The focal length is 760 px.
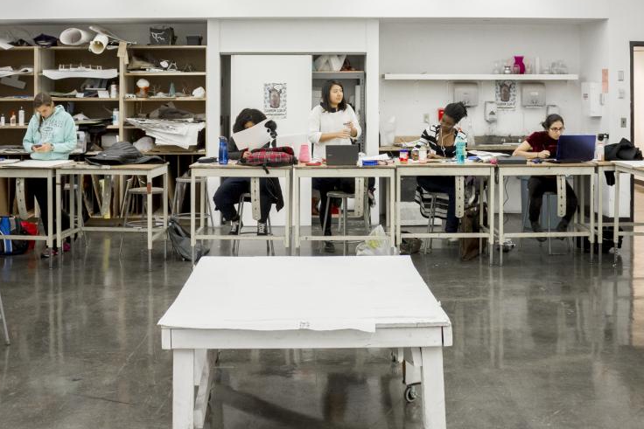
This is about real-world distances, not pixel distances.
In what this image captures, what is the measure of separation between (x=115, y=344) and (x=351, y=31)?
18.1 ft

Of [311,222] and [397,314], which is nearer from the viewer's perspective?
[397,314]

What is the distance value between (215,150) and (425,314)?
20.9ft

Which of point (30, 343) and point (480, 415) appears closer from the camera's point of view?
point (480, 415)

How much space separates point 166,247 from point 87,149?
2338mm

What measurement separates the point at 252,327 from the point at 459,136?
4714 mm

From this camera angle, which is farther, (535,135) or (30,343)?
(535,135)

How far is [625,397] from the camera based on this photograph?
3449 millimetres

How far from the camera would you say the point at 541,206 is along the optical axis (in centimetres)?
725

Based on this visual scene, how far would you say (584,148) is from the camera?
670 centimetres

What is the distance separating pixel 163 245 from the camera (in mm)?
7452

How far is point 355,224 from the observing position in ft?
28.4

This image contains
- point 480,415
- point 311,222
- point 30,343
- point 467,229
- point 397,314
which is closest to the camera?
point 397,314

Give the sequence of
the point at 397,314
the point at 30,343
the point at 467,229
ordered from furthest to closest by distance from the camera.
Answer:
the point at 467,229 → the point at 30,343 → the point at 397,314

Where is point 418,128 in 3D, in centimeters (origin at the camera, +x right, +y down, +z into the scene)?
(122, -109, 949)

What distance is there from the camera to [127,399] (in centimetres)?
352

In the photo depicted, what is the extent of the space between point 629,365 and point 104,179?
6.51 meters

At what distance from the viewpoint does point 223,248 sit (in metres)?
7.34

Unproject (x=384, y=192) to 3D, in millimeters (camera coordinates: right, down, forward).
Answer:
(784, -276, 9474)

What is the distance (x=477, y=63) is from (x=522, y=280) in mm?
4285

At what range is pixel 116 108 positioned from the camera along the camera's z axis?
9.27m

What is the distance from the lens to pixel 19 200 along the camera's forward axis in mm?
6786

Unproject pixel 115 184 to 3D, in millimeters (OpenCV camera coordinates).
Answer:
(-2427, -357, 9062)
